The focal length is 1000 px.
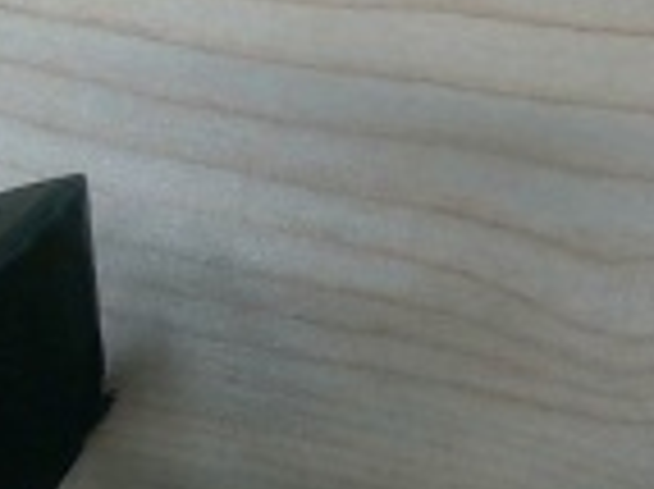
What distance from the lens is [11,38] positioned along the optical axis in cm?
12.2

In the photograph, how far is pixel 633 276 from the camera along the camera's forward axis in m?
0.10

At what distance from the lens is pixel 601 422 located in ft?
0.32

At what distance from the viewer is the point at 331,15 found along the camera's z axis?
0.12m

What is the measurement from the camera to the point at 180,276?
0.354ft

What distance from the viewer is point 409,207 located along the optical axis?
109mm

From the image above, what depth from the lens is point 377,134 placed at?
113mm

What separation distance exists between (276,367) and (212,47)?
41mm

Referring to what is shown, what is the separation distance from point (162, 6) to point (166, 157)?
0.070ft

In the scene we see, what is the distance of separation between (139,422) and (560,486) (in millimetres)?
42

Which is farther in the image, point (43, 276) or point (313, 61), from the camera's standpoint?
point (313, 61)

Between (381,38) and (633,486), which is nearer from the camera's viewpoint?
(633,486)

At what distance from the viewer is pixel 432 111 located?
0.11 meters

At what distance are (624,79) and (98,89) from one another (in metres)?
0.06

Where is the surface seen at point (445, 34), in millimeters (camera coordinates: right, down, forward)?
(14, -25, 118)

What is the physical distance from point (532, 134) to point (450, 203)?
0.042ft

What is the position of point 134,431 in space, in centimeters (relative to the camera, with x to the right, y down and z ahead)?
(-1.9, 1.8, 10.1)

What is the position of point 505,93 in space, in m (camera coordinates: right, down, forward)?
(0.021, -0.018, 0.114)

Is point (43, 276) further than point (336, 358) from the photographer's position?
No

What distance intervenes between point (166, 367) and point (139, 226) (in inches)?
0.65

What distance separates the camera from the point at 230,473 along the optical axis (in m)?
0.10
